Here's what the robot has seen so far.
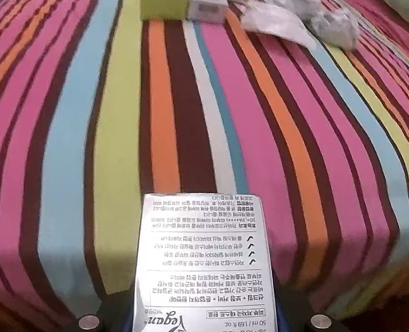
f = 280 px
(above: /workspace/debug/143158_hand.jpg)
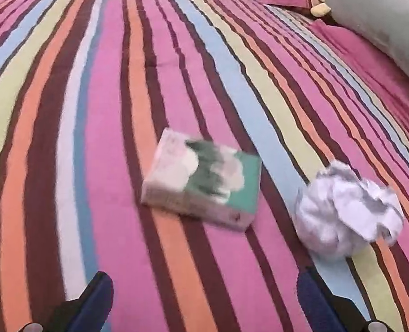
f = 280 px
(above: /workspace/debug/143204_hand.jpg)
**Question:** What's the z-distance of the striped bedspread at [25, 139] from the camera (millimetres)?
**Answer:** 180 mm

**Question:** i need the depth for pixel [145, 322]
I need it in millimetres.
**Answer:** 124 mm

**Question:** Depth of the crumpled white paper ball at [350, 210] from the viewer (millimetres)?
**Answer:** 139 mm

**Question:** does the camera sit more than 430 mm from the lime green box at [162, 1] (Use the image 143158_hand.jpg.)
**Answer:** no

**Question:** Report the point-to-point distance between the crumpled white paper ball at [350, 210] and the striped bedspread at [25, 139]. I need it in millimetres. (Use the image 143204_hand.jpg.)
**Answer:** 228 mm

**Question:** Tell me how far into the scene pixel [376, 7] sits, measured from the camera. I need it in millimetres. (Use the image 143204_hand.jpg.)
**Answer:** 459 mm

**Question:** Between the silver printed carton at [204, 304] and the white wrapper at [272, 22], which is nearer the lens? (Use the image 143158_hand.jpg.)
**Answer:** the silver printed carton

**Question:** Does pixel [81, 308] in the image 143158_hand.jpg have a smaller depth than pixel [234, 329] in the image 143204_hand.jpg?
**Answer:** no

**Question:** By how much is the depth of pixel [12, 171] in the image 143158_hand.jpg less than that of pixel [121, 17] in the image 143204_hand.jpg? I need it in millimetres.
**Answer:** 205 mm

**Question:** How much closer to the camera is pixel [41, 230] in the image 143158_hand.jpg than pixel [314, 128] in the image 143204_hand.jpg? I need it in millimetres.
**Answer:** 136 mm

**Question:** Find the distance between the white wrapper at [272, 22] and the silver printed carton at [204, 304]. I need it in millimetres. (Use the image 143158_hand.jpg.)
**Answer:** 294 mm

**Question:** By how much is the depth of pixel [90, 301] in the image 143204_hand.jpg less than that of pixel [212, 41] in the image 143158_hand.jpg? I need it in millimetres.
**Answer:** 206 mm

